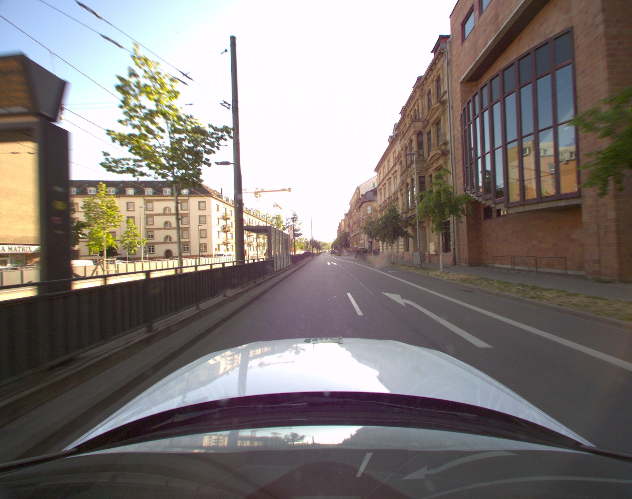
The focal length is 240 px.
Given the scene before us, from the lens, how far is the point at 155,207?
5232 centimetres

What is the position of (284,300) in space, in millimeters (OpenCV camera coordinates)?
(-1126, 1621, 7442)

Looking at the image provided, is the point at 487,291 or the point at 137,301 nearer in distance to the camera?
the point at 137,301

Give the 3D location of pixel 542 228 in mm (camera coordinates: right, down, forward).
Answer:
(11113, -954, 11816)

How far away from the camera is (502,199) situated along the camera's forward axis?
11445 millimetres

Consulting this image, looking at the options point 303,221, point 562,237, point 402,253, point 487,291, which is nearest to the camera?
point 487,291

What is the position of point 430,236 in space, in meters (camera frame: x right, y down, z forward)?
(10.13, -1.09, 21.77)

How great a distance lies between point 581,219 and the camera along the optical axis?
903 centimetres

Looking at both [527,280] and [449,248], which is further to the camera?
[449,248]

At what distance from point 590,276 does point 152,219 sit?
212ft

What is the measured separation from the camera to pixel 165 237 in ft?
173

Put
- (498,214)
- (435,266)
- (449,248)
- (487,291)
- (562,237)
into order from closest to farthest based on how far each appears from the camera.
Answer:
(487,291), (562,237), (498,214), (435,266), (449,248)

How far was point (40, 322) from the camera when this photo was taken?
7.62 ft

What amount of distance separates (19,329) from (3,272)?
14609 mm

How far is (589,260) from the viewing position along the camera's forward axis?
349 inches

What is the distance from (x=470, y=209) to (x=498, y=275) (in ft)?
13.2

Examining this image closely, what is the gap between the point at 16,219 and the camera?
25981 mm

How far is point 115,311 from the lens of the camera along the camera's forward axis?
10.5ft

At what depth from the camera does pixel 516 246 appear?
1350cm

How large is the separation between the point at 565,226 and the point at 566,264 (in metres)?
1.74

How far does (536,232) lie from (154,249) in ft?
204

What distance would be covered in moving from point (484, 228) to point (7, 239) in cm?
4543

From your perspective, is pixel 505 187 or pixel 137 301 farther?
pixel 505 187
